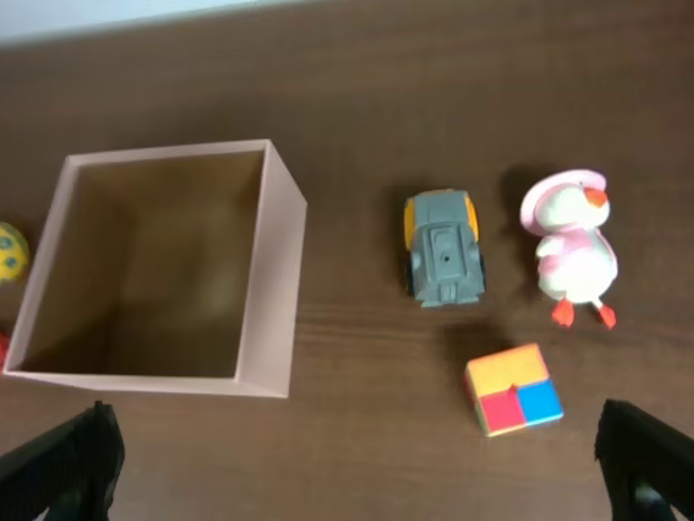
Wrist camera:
Hey, is the car at most 40 cm away from the gripper's fingertips if you measure in a straight line? Return JSON. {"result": true}
If the gripper heads right from where it is now, is it moving away from the coloured cube at pixel 513,391? Return JSON. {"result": false}
Going by the picture alone, is the coloured cube at pixel 513,391 up or down from the car? One word. Return JSON. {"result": "down"}
